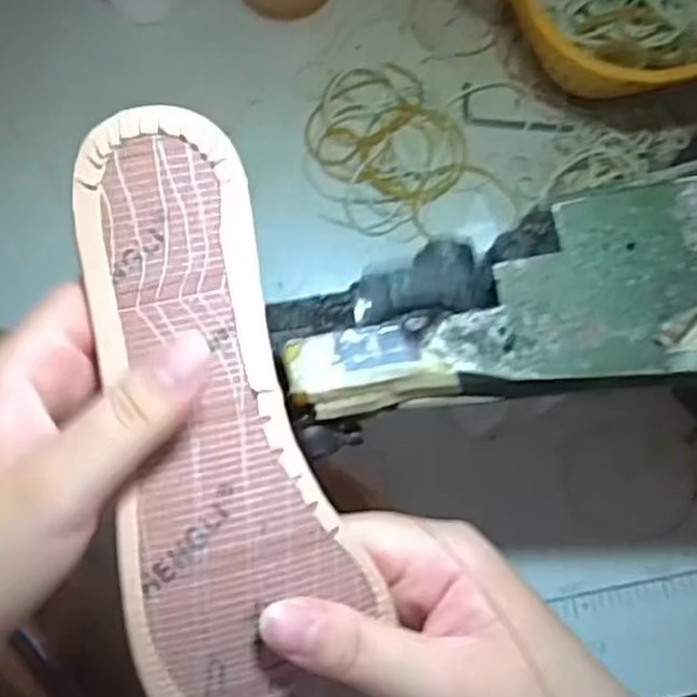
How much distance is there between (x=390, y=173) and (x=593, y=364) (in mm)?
230

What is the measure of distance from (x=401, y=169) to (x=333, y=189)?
4.2cm

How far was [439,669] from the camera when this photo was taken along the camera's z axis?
0.23 metres

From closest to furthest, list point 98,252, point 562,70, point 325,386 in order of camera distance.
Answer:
point 98,252 < point 325,386 < point 562,70

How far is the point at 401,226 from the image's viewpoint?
1.550 ft

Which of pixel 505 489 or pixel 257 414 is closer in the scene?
pixel 257 414

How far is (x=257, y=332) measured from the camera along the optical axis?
242mm

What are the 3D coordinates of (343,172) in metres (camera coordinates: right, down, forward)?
(-0.006, -0.106, 0.474)

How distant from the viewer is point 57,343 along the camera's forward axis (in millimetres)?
226

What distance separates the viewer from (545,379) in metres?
0.28

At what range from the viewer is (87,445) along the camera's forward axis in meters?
0.20

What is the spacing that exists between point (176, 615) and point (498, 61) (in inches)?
15.42

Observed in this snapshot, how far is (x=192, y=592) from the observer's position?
0.746 ft

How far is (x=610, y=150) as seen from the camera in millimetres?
472

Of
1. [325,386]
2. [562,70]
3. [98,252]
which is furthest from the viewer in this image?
[562,70]

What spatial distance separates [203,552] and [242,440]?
0.117 ft

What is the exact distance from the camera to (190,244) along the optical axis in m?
0.24

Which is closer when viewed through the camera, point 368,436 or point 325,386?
point 325,386

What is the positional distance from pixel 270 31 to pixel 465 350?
301 mm

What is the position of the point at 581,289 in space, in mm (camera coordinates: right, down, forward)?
(79, -20, 285)

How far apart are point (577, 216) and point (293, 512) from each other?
0.15 m

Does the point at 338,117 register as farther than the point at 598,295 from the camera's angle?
Yes

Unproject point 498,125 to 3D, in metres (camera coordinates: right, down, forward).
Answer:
(0.087, -0.133, 0.484)
